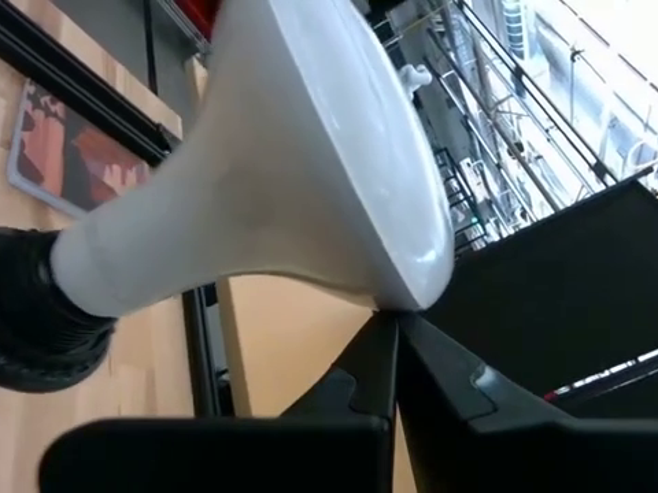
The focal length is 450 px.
direct distance pixel 151,337–pixel 281,399 (inches) ... 8.6
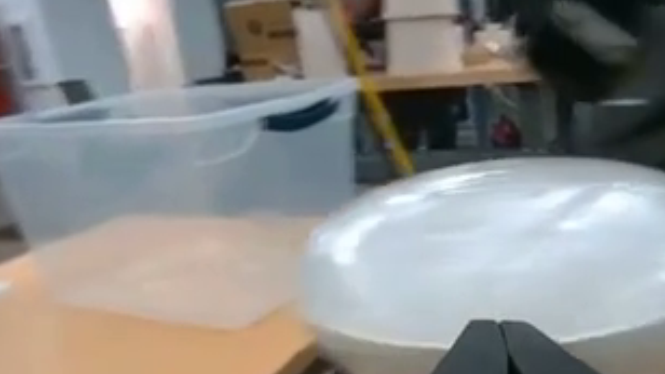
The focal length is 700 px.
direct distance pixel 260,295–pixel 299,195 (inches) ... 5.1
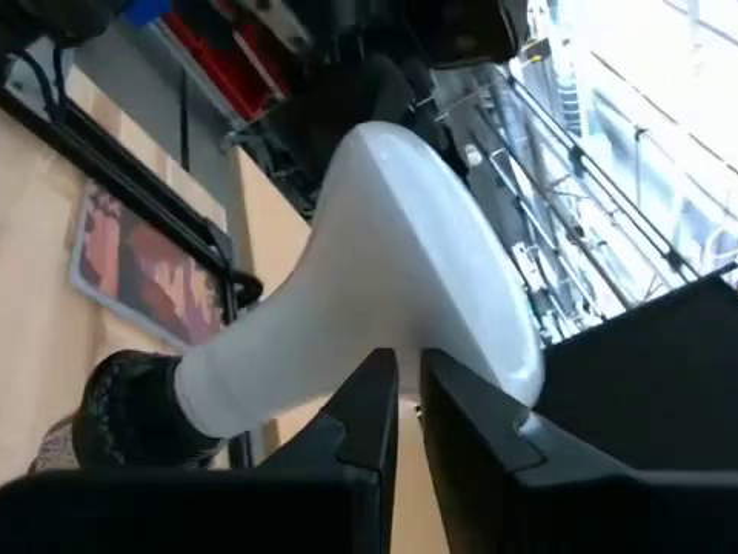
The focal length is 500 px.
direct distance pixel 3,462–pixel 394,296 (inches) ... 12.7
